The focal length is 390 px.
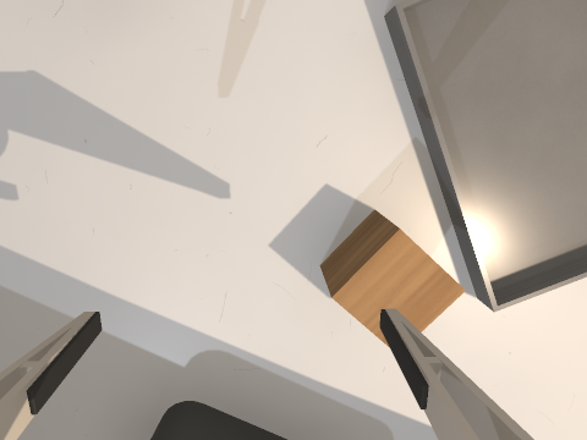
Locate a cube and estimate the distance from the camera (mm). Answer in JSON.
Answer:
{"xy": [387, 276], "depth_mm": 170}

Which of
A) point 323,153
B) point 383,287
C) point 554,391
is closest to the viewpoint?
point 383,287

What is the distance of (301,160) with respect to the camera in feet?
0.651

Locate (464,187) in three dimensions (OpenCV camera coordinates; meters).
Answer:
(0.086, -0.016, 0.203)

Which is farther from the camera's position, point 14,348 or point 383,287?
point 14,348

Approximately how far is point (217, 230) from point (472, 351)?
0.159m

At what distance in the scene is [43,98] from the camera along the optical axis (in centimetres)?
18.5

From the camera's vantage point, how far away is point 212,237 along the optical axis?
0.205 metres

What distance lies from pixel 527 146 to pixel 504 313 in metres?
0.092

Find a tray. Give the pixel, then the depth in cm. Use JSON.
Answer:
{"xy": [542, 132], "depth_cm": 19.9}

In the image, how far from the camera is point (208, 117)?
0.191 metres

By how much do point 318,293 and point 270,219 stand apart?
0.049 meters

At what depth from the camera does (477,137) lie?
0.198m

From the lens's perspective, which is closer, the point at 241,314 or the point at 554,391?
the point at 241,314

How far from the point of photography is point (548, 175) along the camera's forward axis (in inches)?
8.04

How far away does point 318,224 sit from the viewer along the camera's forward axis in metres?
0.206

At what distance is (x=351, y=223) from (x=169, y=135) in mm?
102

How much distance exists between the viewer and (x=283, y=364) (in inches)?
8.80

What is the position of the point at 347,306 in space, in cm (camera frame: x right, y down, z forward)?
(2.4, 3.8, 17.2)
